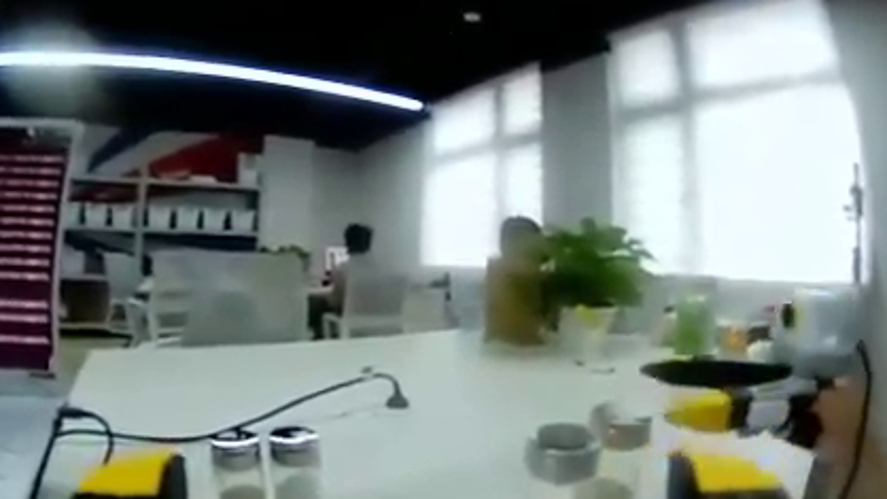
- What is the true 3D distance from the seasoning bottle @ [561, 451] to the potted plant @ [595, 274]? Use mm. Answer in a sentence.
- The distance from the seasoning bottle @ [561, 451] to the potted plant @ [595, 274] is 905 millimetres.
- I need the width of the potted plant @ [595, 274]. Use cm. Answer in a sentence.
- From the image, the width of the potted plant @ [595, 274] is estimated at 33.8 centimetres.
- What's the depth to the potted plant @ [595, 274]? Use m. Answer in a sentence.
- The potted plant @ [595, 274] lies at roughly 1.101 metres from the camera.
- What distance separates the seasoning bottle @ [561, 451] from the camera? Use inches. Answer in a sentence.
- The seasoning bottle @ [561, 451] appears at a camera distance of 10.6 inches.
